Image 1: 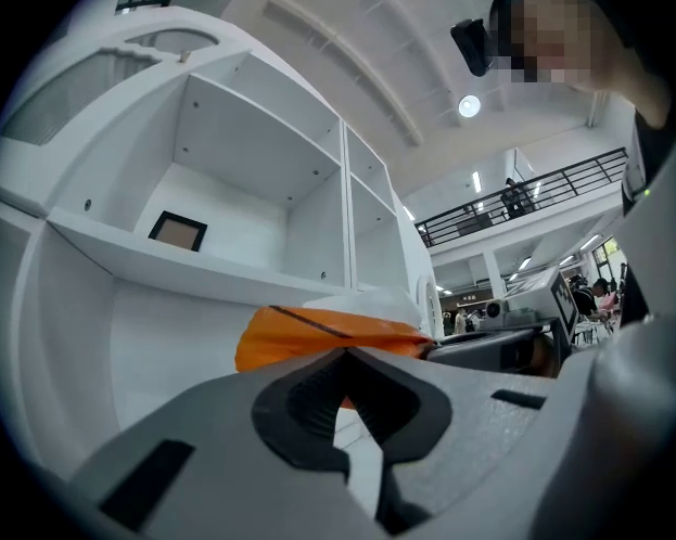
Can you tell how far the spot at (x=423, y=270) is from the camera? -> 157.2 cm.
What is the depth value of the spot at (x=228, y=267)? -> 15.0 cm.
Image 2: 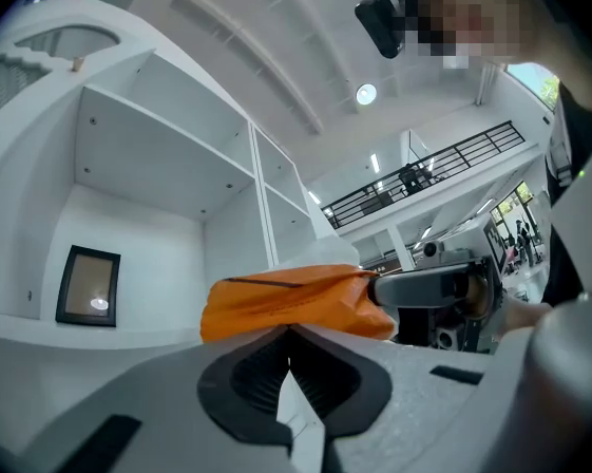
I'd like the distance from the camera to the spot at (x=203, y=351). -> 6.2 cm.
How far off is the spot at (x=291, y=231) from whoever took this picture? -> 63.7 cm.
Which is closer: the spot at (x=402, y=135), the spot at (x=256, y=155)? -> The spot at (x=256, y=155).
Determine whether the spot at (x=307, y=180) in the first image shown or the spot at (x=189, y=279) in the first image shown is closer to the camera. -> The spot at (x=189, y=279) in the first image shown.
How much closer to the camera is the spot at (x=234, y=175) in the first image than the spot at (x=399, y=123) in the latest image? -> 345.2 cm.
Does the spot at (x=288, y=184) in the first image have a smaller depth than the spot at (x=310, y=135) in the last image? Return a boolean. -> True
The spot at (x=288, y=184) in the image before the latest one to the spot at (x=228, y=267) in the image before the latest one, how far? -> 35.4 cm.
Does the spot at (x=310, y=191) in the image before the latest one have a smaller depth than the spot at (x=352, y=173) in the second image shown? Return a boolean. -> True
